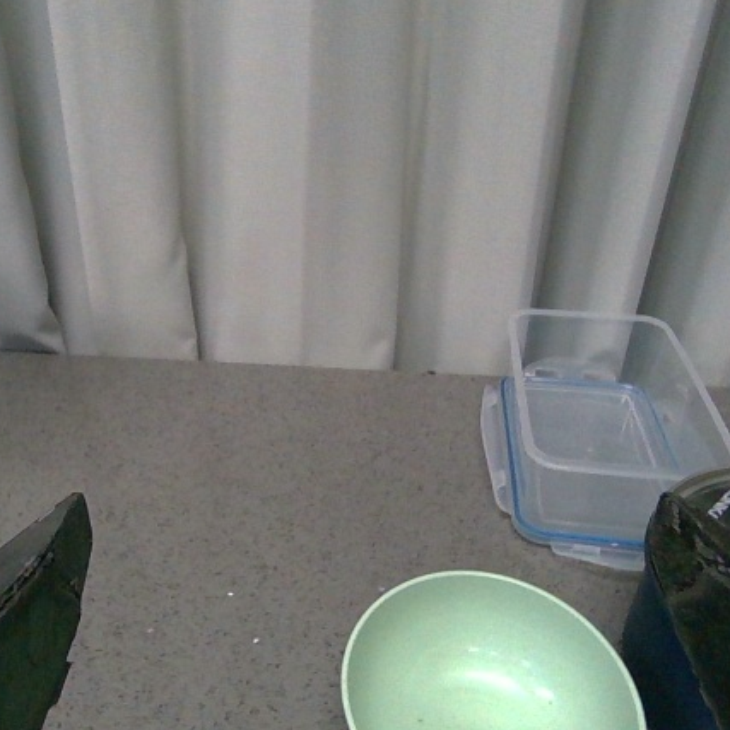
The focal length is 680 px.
**Question:** Sideways move to line up with the green bowl at column 494, row 672, please.
**Answer:** Something like 94 mm to the right.

**Question:** depth of the green bowl at column 494, row 672
**Answer:** It's roughly 357 mm from the lens.

